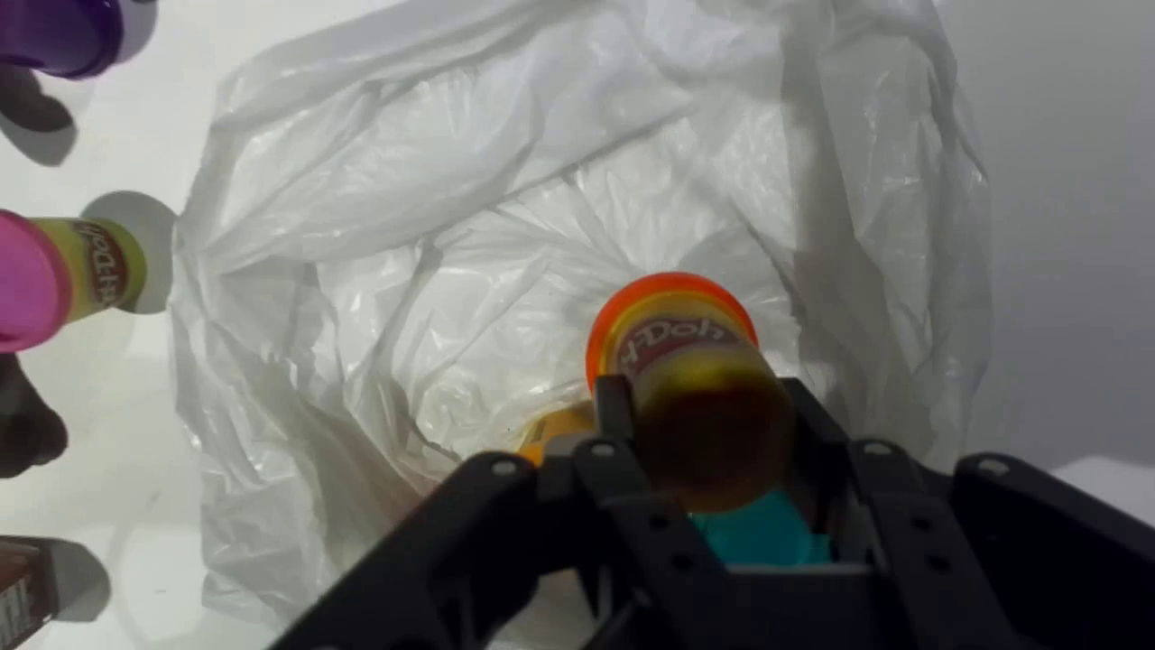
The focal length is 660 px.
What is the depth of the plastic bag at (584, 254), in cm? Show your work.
True span ≈ 28.6 cm
Endpoints: (174, 353), (976, 161)
Apparent span = √((976 - 174)² + (353 - 161)²) = 825 px
Distance from the camera = focal length × true span / apparent span = 660 × 28.6 / 825 = 22.9 cm
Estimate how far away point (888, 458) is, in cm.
12.4
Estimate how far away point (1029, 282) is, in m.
0.273
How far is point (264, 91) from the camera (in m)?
0.217
